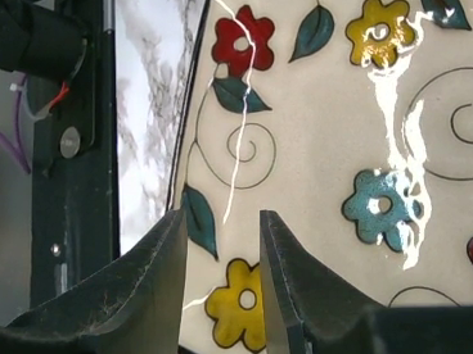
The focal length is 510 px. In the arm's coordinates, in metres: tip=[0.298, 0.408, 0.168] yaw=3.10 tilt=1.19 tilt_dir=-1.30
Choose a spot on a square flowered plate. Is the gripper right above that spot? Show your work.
Square flowered plate: at (428, 96)
Where the gripper would land: (362, 235)
Gap right in the image: about 0.035 m
Gap up in the image: about 0.056 m
Image right, in the arm's axes = (cos(yaw), sin(yaw)) = (cos(3.10), sin(3.10)) = (-0.999, 0.042)
Image up, in the arm's axes = (-sin(yaw), cos(yaw)) = (-0.042, -0.999)
Move = gap right * image right + gap up * image up = 0.035 * (-0.999, 0.042) + 0.056 * (-0.042, -0.999) = (-0.037, -0.054) m
Goal = tip + move = (0.298, 0.408) + (-0.037, -0.054) = (0.261, 0.354) m
Distance to move = sqrt((-0.037)^2 + (-0.054)^2) = 0.065 m
Lined up (within 0.02 m)? 0.065 >= 0.02, so no
